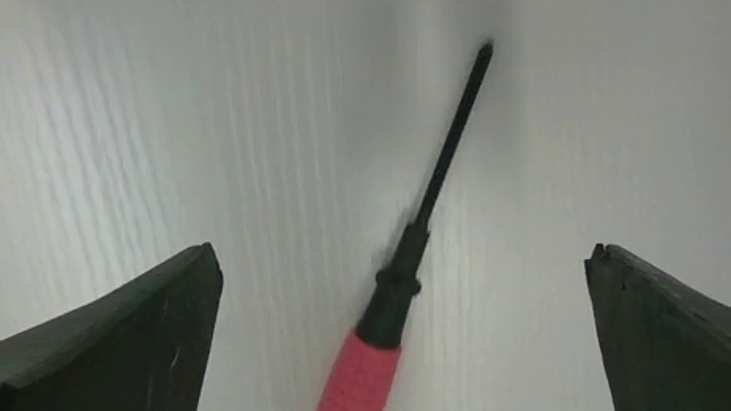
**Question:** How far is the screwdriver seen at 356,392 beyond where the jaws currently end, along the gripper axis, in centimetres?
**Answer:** Roughly 1.6 cm

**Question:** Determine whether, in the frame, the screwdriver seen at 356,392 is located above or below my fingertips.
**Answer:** Below

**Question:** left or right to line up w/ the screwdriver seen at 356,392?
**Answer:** Left

